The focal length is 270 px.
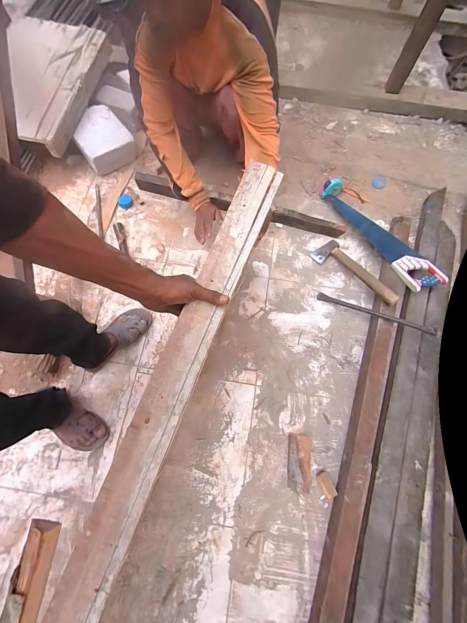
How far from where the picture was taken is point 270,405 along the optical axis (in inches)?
33.79

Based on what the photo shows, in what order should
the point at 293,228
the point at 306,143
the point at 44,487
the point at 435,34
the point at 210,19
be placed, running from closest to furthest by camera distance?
the point at 210,19, the point at 44,487, the point at 293,228, the point at 306,143, the point at 435,34

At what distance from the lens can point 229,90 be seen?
29.99 inches

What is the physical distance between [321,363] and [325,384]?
0.069 metres

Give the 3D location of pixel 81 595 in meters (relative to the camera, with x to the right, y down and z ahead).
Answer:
(-0.199, 0.371, 0.348)

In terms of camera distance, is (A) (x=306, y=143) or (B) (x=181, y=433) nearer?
(B) (x=181, y=433)

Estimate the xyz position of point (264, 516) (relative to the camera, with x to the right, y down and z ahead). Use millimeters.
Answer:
(89, 584, 761)

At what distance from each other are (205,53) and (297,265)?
682 millimetres

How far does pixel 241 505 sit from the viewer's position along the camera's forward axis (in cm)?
76.1

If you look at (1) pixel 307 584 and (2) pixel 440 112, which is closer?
(1) pixel 307 584

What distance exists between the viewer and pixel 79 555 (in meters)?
0.354

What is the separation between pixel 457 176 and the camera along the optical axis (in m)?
1.124

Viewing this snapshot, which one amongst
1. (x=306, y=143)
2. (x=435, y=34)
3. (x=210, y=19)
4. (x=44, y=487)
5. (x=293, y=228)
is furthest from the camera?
(x=435, y=34)

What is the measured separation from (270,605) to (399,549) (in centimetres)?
36.6

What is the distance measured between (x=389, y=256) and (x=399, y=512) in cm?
79.5

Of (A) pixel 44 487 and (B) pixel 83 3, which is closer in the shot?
(A) pixel 44 487

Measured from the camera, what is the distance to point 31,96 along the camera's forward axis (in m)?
1.045

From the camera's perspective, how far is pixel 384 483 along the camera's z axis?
742 millimetres

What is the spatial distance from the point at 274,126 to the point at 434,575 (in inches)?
52.14

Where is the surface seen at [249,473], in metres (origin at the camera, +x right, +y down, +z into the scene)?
(0.046, 0.481, 0.791)

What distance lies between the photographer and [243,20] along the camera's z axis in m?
0.656

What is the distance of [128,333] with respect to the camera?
0.879 meters

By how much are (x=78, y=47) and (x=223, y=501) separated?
172.3 centimetres
